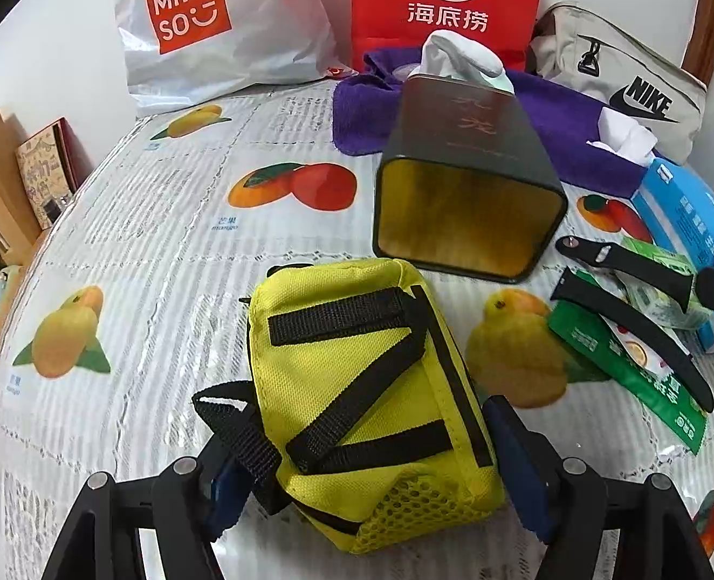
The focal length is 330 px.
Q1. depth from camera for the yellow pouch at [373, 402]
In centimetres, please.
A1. 10.1 centimetres.

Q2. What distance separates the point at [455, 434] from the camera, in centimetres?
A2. 9.5 centimetres.

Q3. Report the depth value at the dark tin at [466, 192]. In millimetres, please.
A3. 123 millimetres.

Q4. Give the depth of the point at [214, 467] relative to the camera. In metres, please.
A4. 0.072 metres.

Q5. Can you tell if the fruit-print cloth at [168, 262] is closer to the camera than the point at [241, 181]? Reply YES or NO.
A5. YES.

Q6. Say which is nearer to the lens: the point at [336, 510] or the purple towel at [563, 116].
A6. The point at [336, 510].

